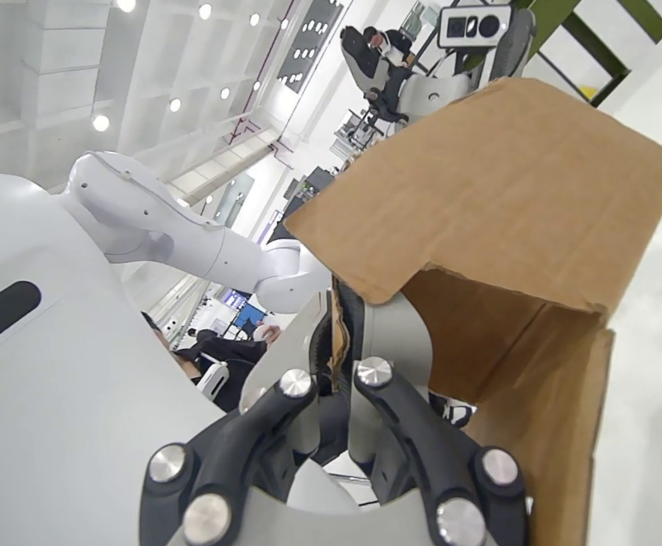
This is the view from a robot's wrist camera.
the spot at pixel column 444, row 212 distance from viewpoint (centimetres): 10
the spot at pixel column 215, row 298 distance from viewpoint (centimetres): 477
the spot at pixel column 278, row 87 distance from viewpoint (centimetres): 610
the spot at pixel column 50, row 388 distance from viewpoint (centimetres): 25
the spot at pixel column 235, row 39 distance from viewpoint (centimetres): 518
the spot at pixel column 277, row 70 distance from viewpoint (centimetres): 606
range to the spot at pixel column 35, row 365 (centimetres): 25
